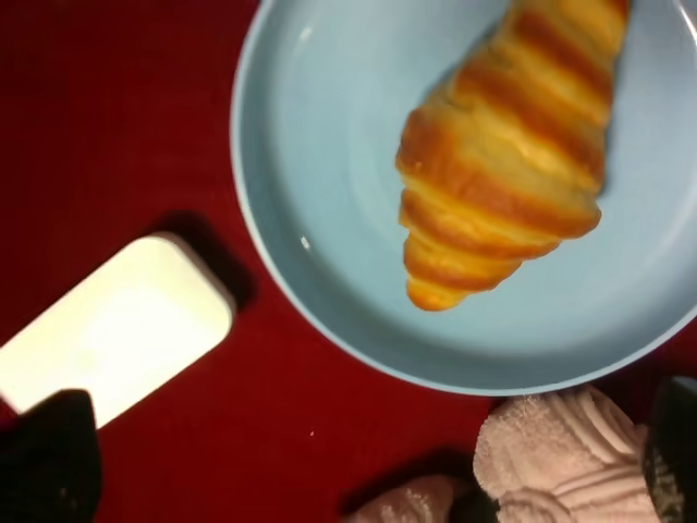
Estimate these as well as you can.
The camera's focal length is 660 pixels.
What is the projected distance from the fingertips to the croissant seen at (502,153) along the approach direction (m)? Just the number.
0.112

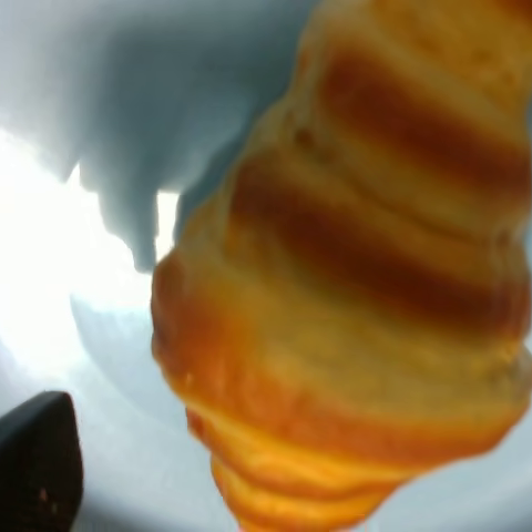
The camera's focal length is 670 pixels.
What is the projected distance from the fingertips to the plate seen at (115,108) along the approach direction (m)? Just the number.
0.040

